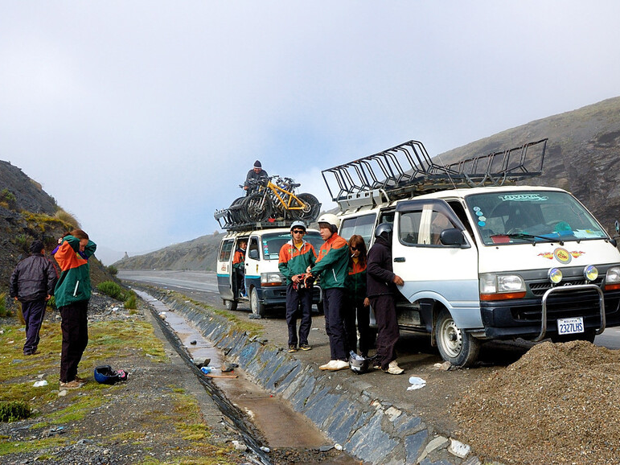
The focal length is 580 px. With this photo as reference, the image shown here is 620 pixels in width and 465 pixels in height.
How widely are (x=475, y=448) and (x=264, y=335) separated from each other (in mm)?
7918

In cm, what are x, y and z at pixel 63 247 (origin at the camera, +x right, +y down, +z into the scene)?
(-321, 19, 761)

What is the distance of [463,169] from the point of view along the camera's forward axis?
952cm

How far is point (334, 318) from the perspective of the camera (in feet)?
26.3

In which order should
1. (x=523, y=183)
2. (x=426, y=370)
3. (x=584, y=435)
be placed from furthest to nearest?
(x=523, y=183) → (x=426, y=370) → (x=584, y=435)

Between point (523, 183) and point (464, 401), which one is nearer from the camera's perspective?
point (464, 401)

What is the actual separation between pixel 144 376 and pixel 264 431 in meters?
2.13

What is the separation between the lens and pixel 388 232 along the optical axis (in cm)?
807

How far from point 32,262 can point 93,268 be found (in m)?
19.0

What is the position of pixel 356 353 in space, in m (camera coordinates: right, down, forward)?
(0.66, 1.72, 8.21)

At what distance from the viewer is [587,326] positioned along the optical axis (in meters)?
6.33

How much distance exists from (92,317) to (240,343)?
20.3 ft

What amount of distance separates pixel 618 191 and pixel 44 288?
3112cm

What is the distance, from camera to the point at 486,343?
347 inches

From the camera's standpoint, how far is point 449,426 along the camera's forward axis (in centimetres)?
512

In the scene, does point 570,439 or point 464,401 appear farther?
point 464,401

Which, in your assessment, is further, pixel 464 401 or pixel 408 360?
pixel 408 360

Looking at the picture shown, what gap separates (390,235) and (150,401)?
12.6ft

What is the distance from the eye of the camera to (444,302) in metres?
6.80

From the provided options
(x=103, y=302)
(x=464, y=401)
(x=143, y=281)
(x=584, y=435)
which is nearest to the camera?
(x=584, y=435)

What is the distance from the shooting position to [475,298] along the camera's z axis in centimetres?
637

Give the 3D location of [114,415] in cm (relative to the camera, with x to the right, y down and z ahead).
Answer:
(-208, 195, 620)

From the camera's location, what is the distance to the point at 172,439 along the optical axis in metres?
5.31
